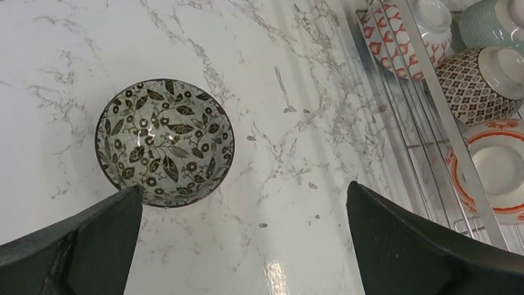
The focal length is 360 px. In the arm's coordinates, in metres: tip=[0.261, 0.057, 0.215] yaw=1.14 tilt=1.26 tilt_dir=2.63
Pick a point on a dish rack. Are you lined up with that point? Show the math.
Dish rack: pixel (428, 131)
Spot straight below the gripper: (195, 245)
Gap right in the picture ≈ 0.300 m
Gap up in the picture ≈ 0.150 m
Picture right, in the arm's axes = (cos(yaw), sin(yaw)) = (cos(1.14), sin(1.14)) = (0.418, 0.909)
Picture up, in the arm's axes = (-sin(yaw), cos(yaw)) = (-0.909, 0.418)
Move = gap right × picture right + gap up × picture up = 0.300 × (0.418, 0.909) + 0.150 × (-0.909, 0.418) = (-0.011, 0.335) m
Target = tip + move = (0.261, 0.057) + (-0.011, 0.335) = (0.250, 0.392) m
Length of the move = √((-0.011)² + 0.335²) = 0.335 m
Lined up (within 0.02 m)? 0.335 ≥ 0.02, so no
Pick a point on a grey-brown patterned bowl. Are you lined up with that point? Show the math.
Grey-brown patterned bowl: pixel (164, 138)
Spot straight below the gripper: (195, 245)
Gap right in the picture ≈ -0.036 m
Gap up in the picture ≈ 0.100 m
Picture right, in the arm's axes = (cos(yaw), sin(yaw)) = (cos(1.14), sin(1.14)) = (0.418, 0.909)
Picture up, in the arm's axes = (-sin(yaw), cos(yaw)) = (-0.909, 0.418)
Move = gap right × picture right + gap up × picture up = -0.036 × (0.418, 0.909) + 0.100 × (-0.909, 0.418) = (-0.106, 0.009) m
Target = tip + move = (0.261, 0.057) + (-0.106, 0.009) = (0.155, 0.066) m
Length of the move = √((-0.106)² + 0.009²) = 0.106 m
Lined up (within 0.02 m)? 0.106 ≥ 0.02, so no
